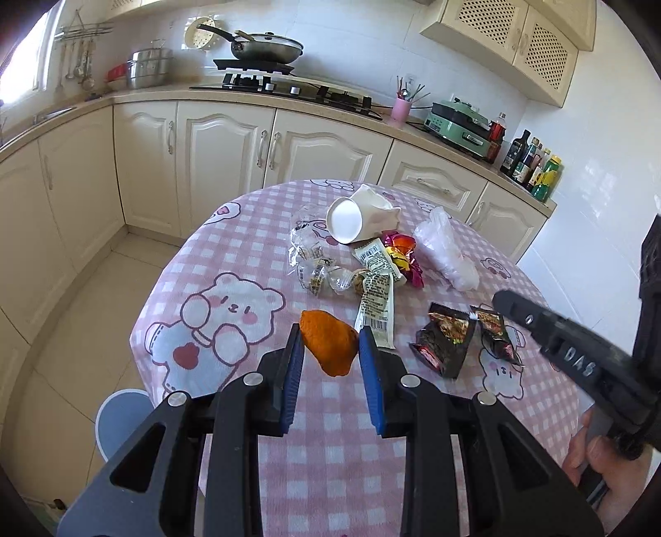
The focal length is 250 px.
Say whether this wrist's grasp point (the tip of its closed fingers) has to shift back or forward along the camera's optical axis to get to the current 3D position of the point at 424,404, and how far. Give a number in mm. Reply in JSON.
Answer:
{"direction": "back", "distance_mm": 65}

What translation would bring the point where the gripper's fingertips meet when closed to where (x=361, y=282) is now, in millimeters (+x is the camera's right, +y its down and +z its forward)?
(29, -22, 108)

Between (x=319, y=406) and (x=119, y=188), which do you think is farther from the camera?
(x=119, y=188)

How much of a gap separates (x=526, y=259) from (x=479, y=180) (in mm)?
508

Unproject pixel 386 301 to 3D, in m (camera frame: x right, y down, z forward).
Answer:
(0.052, 0.030, 0.233)

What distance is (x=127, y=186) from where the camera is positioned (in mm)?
915

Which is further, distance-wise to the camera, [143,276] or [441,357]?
[143,276]

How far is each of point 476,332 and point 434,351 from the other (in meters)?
0.086

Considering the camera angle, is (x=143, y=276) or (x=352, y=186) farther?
(x=143, y=276)

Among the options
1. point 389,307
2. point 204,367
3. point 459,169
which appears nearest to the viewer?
point 204,367

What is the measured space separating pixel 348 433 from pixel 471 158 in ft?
3.362

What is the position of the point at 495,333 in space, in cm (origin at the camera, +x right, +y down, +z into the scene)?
(19.2, 7.6, 24.6)

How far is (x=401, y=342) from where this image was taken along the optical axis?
21.6cm

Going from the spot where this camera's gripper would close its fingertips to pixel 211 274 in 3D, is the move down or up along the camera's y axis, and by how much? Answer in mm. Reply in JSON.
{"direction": "up", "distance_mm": 30}

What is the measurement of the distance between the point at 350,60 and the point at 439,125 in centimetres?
59.1

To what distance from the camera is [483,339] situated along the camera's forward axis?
0.243 metres

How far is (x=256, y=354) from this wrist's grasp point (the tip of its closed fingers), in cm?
7.4

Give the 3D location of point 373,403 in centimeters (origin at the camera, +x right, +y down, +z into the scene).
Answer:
(1.5, 4.6, 7.8)

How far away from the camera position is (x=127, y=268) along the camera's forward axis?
958 mm

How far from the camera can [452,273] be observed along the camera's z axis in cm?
27.3

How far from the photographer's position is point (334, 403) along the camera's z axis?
16.1cm

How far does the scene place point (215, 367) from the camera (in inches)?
6.15

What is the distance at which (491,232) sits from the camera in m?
0.939

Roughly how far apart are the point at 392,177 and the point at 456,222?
17.92 inches

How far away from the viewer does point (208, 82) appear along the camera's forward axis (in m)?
1.024

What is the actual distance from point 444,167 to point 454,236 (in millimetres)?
655

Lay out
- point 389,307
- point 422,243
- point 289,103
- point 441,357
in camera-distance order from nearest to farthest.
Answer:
point 441,357 < point 389,307 < point 422,243 < point 289,103
